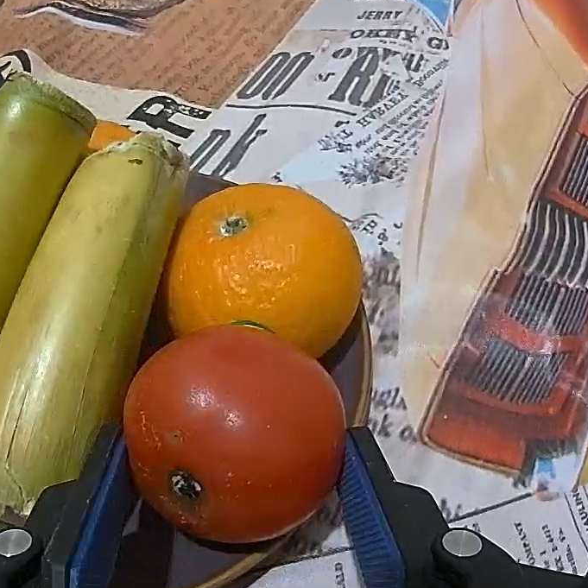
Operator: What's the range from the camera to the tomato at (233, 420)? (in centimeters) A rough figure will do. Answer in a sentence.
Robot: In this image, the depth of the tomato at (233, 420) is roughly 10 centimeters.
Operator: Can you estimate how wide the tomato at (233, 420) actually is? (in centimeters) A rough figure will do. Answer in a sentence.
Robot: The real width of the tomato at (233, 420) is roughly 5 centimeters.
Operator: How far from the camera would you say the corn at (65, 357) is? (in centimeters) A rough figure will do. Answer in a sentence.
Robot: Along the camera's viewing axis, the corn at (65, 357) is 12 centimeters out.
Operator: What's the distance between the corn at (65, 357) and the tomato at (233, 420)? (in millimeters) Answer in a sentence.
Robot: The actual distance between the corn at (65, 357) and the tomato at (233, 420) is close to 45 millimeters.
